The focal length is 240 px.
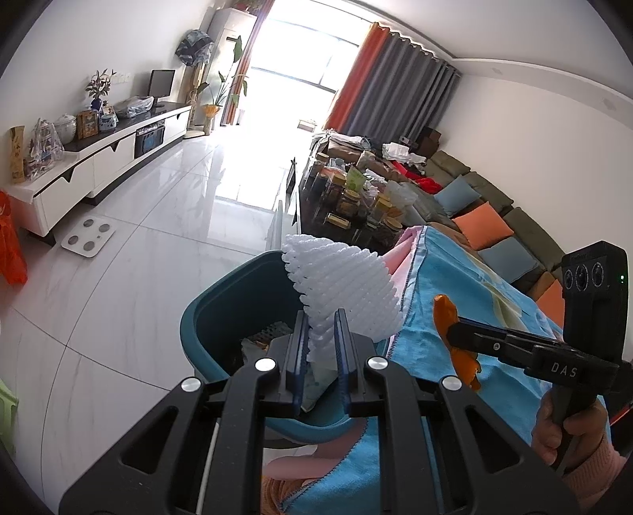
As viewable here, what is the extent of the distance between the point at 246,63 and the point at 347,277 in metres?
3.433

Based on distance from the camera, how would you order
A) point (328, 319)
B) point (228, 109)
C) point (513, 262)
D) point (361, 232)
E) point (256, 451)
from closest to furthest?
point (256, 451) < point (328, 319) < point (361, 232) < point (513, 262) < point (228, 109)

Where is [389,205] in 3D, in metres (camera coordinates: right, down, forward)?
(0.309, -0.218, 1.038)

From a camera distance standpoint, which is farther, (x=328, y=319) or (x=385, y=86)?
(x=385, y=86)

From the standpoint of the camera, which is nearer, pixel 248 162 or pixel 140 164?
pixel 140 164

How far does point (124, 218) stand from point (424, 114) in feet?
12.160

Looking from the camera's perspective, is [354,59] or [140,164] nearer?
[140,164]

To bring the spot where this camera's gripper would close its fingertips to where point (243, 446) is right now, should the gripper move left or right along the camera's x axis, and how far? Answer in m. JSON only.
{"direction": "left", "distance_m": 0.018}

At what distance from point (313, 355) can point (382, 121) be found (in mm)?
3574

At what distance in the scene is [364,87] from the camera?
2690 mm

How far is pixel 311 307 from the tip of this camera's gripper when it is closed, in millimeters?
8

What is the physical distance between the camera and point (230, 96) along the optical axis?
8.245ft

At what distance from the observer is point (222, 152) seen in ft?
7.116

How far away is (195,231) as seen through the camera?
1226 millimetres

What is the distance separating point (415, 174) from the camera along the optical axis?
2335 millimetres

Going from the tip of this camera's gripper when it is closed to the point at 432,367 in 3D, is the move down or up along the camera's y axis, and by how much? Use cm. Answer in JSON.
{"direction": "down", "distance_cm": 6.5}

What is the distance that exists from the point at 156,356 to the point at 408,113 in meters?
3.756

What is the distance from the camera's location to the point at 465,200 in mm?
1843

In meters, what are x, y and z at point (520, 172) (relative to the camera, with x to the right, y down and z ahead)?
(1.870, -0.762, 1.589)

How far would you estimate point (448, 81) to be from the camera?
2.528 meters

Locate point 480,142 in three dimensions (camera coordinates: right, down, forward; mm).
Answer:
(1849, -1289, 2135)

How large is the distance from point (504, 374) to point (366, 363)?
0.878 feet

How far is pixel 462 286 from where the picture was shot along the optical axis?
0.308m

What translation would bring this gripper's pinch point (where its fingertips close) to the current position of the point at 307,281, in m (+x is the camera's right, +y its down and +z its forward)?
(-0.006, -0.020, 0.004)

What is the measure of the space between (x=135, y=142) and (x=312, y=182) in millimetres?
1341

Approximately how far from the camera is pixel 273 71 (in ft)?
9.057

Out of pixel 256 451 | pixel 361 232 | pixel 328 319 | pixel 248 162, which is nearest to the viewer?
pixel 256 451
